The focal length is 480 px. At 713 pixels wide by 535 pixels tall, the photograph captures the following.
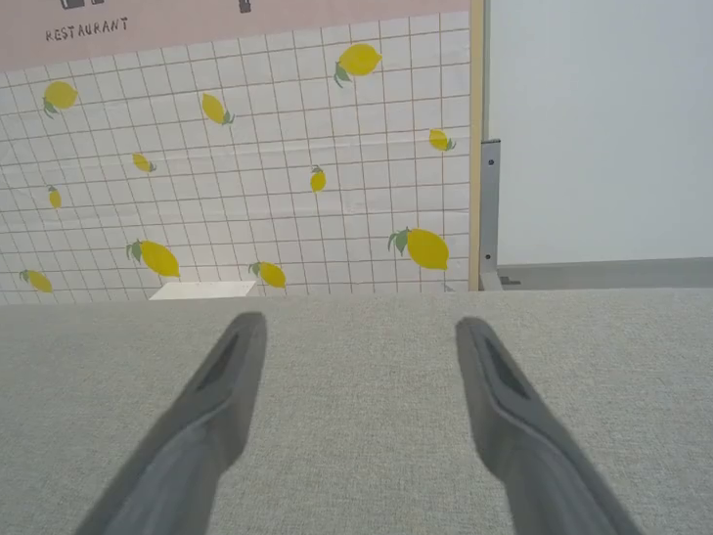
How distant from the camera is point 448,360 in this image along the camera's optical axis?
13.72 inches

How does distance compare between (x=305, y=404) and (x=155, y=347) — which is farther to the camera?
(x=155, y=347)

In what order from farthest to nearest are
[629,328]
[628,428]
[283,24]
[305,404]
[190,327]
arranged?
[283,24]
[190,327]
[629,328]
[305,404]
[628,428]

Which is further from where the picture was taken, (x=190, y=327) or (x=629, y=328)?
(x=190, y=327)

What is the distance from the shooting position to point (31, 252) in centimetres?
110.7

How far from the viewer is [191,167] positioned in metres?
0.958

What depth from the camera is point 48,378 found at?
1.244ft

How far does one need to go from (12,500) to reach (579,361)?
1.214ft

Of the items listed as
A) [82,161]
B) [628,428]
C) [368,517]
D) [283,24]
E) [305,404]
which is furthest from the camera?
[82,161]

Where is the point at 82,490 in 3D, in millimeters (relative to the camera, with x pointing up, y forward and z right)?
(-129, 268, -158)

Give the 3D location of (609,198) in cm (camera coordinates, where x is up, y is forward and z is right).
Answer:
(14.8, 104.4, 54.3)

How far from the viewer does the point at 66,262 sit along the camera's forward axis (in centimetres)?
110.5

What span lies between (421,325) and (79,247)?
96.9cm

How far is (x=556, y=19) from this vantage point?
0.919 meters

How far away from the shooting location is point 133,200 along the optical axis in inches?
39.67

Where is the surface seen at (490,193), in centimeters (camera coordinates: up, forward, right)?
(15.8, 104.5, 28.9)

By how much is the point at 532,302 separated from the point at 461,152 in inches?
19.90

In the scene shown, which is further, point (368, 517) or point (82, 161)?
point (82, 161)

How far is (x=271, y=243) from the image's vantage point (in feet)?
3.293

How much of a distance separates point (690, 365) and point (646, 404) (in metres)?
0.061

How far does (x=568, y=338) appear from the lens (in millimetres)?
364

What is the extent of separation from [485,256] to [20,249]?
107.8 cm

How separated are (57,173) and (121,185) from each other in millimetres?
148
